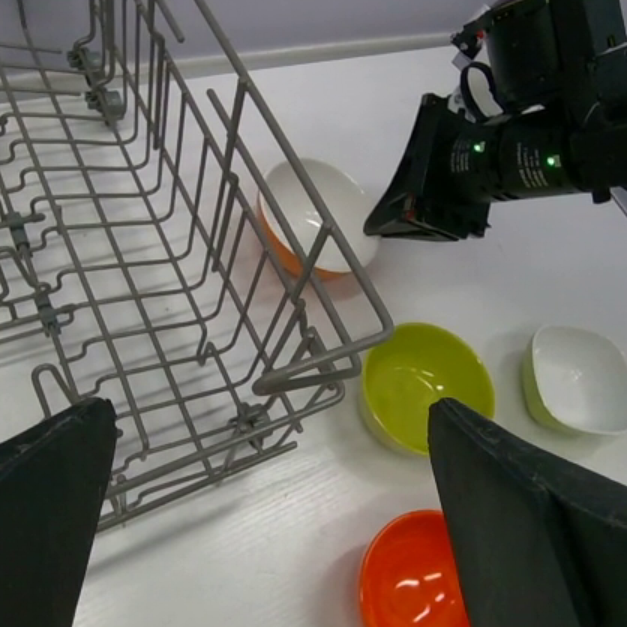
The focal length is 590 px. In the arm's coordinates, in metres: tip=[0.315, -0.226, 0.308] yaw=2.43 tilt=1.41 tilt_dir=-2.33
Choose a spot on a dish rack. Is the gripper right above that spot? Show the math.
Dish rack: pixel (39, 236)
Where the gripper would land: (175, 577)
Offset right in the picture: about -0.132 m
Offset up in the picture: about 0.244 m
Picture right, in the arm's axes = (cos(yaw), sin(yaw)) = (cos(2.43), sin(2.43)) = (-0.757, 0.653)
Picture up, in the arm's axes = (-sin(yaw), cos(yaw)) = (-0.653, -0.757)
Move = offset right * picture right + offset up * picture up = -0.132 * (-0.757, 0.653) + 0.244 * (-0.653, -0.757) = (-0.059, -0.271) m
Target = tip + move = (0.315, -0.226) + (-0.059, -0.271) = (0.256, -0.497) m
Length of the move = sqrt((-0.059)^2 + (-0.271)^2) = 0.277 m
Lined up (within 0.02 m)? 0.277 >= 0.02, so no
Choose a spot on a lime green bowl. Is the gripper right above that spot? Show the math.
Lime green bowl: pixel (426, 363)
Where the gripper would land: (175, 577)
Offset right in the picture: about 0.196 m
Offset up in the picture: about 0.176 m
Picture right, in the arm's axes = (cos(yaw), sin(yaw)) = (cos(2.43), sin(2.43)) = (-0.757, 0.653)
Picture up, in the arm's axes = (-sin(yaw), cos(yaw)) = (-0.653, -0.757)
Move = offset right * picture right + offset up * picture up = 0.196 * (-0.757, 0.653) + 0.176 * (-0.653, -0.757) = (-0.263, -0.005) m
Target = tip + move = (0.315, -0.226) + (-0.263, -0.005) = (0.052, -0.231) m
Length of the move = sqrt((-0.263)^2 + (-0.005)^2) = 0.263 m
Lined up (within 0.02 m)? 0.263 >= 0.02, so no
